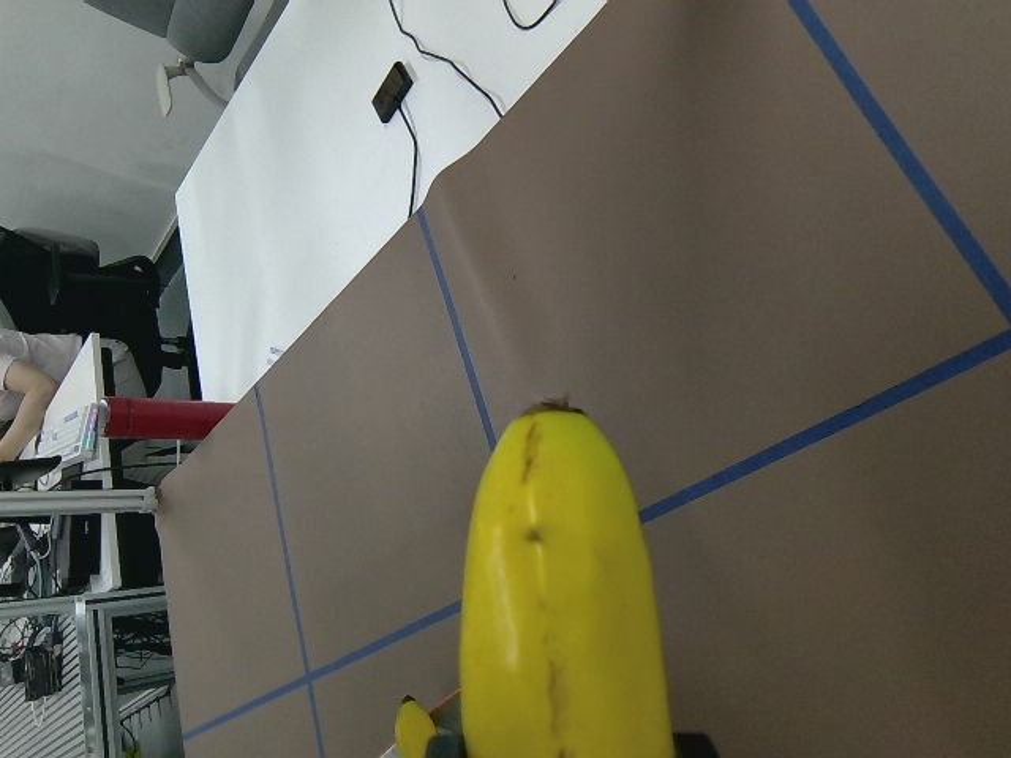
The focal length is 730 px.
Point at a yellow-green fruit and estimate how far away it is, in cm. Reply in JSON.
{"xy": [563, 679], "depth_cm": 13.5}
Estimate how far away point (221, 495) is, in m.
1.080
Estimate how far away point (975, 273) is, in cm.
41.2
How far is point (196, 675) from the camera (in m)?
1.105
